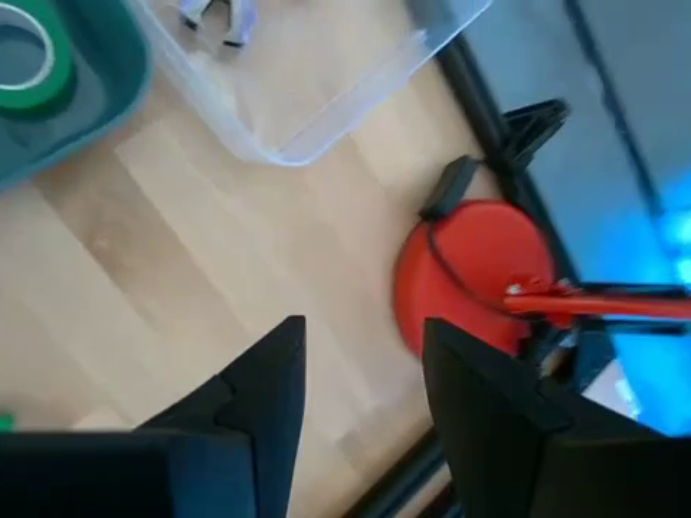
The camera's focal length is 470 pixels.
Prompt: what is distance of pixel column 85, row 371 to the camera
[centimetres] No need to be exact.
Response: around 28cm

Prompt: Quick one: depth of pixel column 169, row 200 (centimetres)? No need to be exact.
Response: around 29cm

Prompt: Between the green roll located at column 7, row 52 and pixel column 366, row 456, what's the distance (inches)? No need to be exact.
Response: around 14in

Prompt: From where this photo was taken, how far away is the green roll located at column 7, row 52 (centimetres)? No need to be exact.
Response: around 25cm

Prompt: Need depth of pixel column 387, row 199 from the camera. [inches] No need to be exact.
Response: around 14in

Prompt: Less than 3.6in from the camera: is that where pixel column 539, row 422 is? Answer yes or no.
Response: yes

